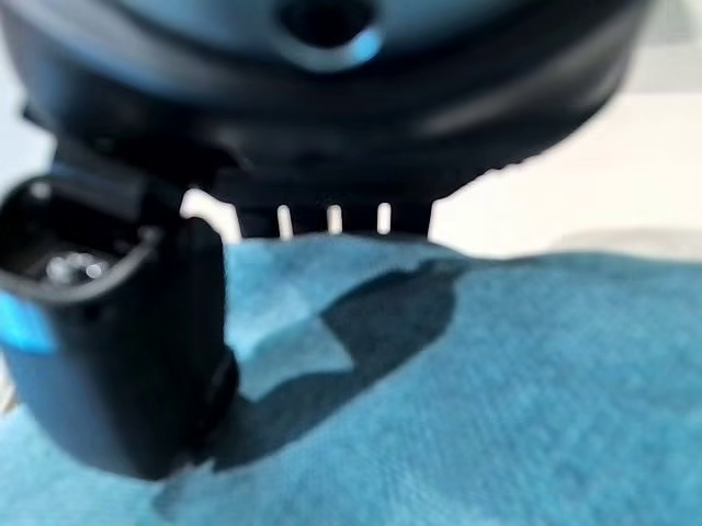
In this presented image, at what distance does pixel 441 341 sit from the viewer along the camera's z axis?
7.4 centimetres

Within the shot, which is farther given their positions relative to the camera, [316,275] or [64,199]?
[316,275]

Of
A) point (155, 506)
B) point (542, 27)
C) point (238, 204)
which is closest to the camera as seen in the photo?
point (542, 27)

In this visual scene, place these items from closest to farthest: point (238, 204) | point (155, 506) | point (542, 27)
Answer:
1. point (542, 27)
2. point (155, 506)
3. point (238, 204)

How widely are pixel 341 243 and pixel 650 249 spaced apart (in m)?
0.246

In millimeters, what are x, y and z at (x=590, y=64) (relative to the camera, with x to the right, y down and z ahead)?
(36, -31, 49)

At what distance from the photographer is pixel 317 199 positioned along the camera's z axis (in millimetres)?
82

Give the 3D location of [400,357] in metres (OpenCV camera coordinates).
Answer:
(0.011, 0.019, 0.074)

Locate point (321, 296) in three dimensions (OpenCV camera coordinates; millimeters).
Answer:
(-8, 6, 88)

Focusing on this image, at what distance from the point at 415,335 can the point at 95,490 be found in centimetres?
8.2

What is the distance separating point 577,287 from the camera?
0.247ft

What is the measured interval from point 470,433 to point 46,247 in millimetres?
80

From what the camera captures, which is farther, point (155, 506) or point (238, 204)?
point (238, 204)

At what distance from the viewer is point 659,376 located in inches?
2.36

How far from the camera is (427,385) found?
0.069m

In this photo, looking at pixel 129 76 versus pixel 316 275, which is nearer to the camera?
pixel 129 76

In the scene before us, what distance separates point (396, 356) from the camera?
7.4cm

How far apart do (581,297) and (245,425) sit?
0.258 feet

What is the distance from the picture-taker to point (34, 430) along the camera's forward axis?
9.1 centimetres

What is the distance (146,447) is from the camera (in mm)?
61

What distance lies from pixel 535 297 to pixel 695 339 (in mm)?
28

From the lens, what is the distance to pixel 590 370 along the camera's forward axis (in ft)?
0.209

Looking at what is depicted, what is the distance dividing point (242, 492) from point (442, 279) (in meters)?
0.063
